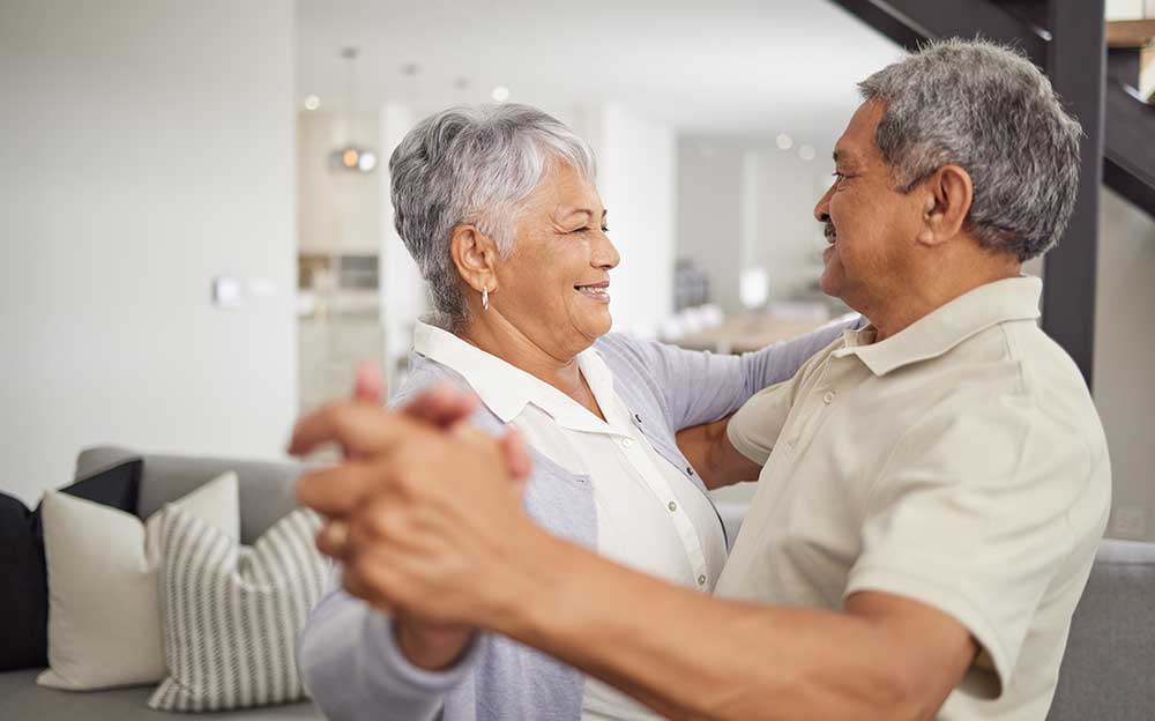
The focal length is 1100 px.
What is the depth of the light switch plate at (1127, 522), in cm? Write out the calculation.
Opposite edges: (1110, 522), (1148, 522)
True span ≈ 12.8 cm
Apparent span = 1148 - 1110 = 38 px
Depth = focal length · true span / apparent span = 1100 · 12.8 / 38 = 370.5 cm
